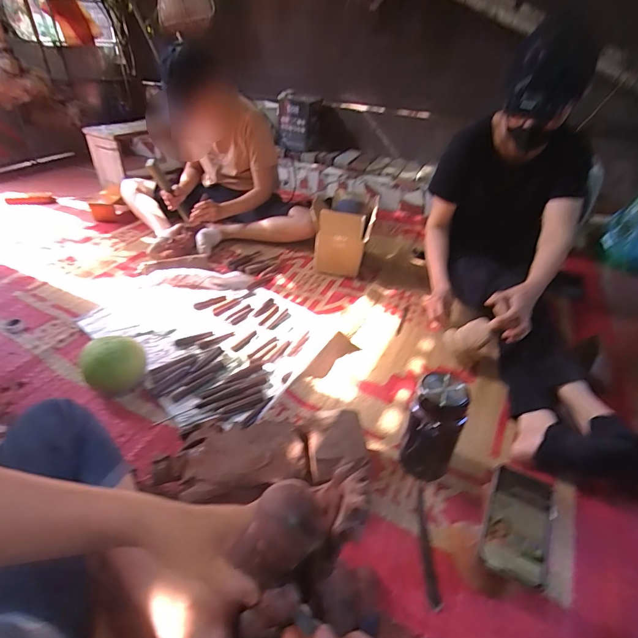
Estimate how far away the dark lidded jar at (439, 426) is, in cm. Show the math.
Endpoints: (453, 374), (414, 478)
Actual size ≈ 20.3 cm
Size in the image = √((453 - 414)² + (478 - 374)²) = 111 px
Focal length ≈ 370 px
Depth = focal length · actual size / size in the image = 370 · 20.3 / 111 = 67.7 cm
